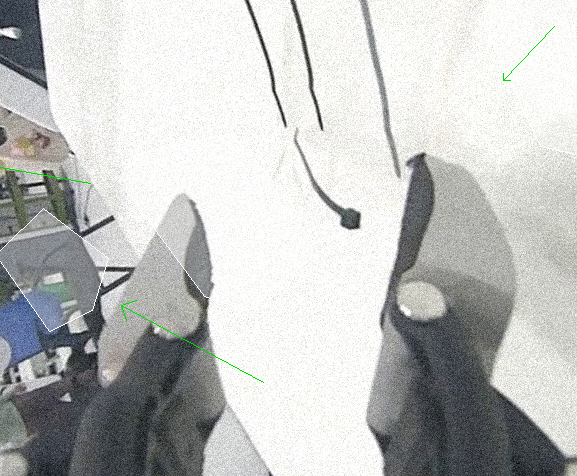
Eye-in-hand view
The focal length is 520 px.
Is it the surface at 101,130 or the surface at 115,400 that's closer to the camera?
the surface at 115,400
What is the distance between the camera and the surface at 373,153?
17.6 centimeters
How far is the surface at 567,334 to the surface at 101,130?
46.2 centimeters
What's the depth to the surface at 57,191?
415.7 centimeters
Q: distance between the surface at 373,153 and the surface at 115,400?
13.0 centimeters
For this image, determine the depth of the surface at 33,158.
252.9 centimeters
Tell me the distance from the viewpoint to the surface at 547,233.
12.9 centimeters
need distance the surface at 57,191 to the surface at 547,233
450.8 centimeters
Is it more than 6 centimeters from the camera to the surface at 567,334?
yes
